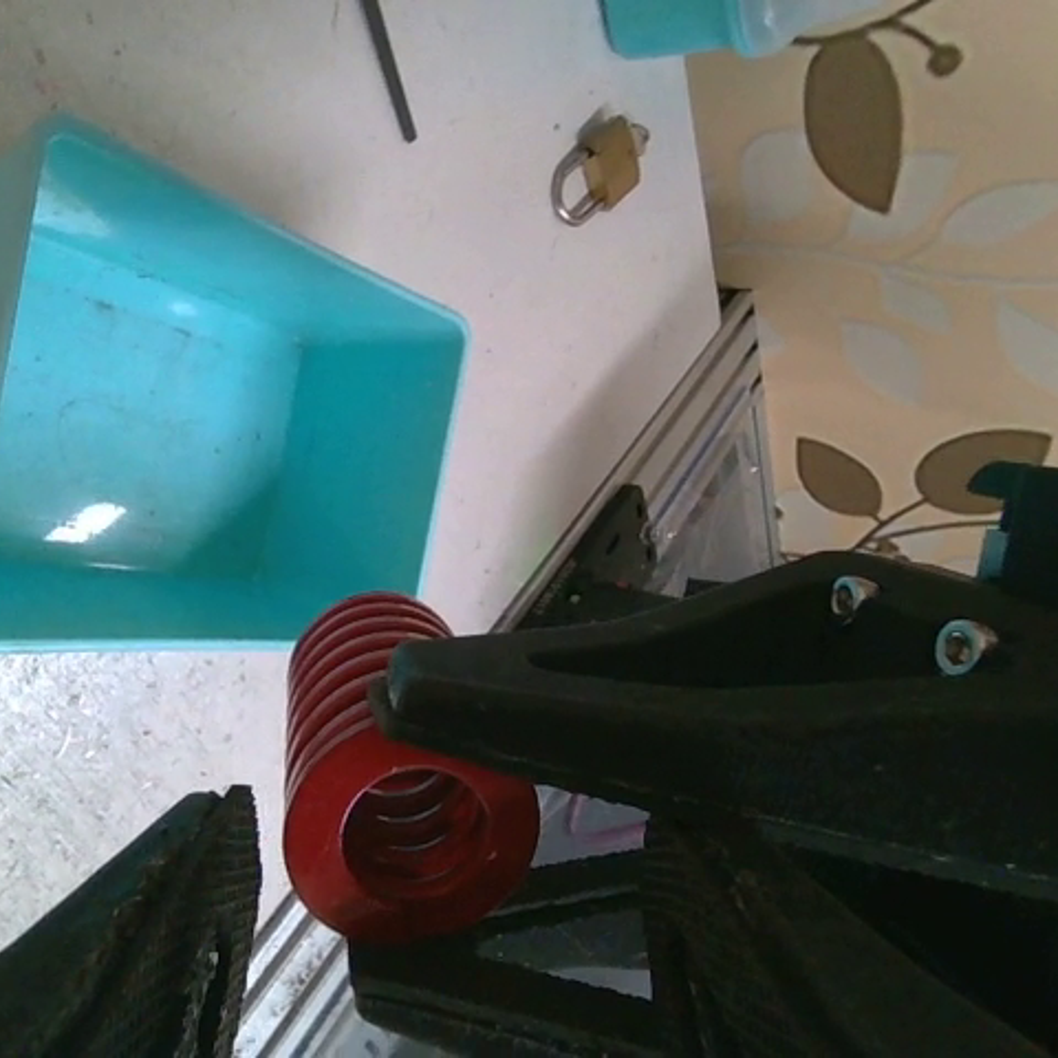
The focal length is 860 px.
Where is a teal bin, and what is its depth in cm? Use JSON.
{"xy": [168, 419], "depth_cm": 27.5}
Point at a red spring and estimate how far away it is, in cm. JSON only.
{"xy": [408, 843], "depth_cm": 9.5}
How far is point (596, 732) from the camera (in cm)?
7.7
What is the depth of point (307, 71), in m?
0.30
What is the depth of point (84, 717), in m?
0.27
